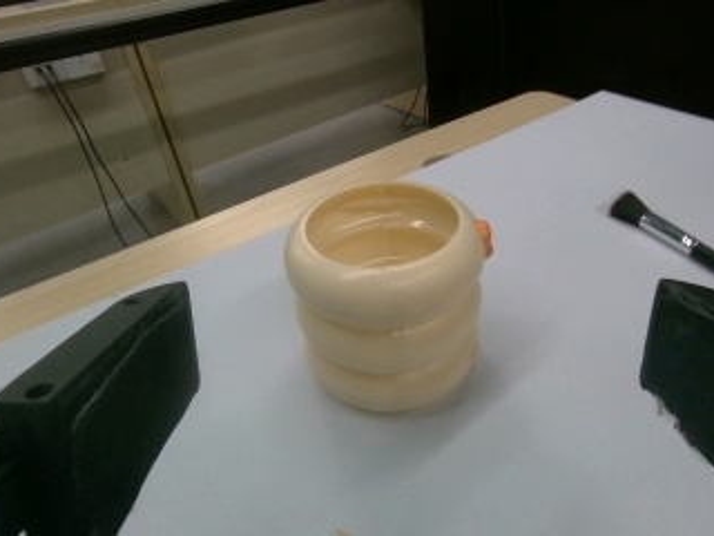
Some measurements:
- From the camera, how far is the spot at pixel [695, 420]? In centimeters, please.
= 7.8
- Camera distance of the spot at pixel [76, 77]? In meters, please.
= 1.189
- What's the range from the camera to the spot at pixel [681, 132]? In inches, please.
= 19.4
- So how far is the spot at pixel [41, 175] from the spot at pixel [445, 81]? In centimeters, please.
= 112.4
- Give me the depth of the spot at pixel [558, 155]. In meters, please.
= 0.482
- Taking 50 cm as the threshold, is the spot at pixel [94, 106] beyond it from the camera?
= yes
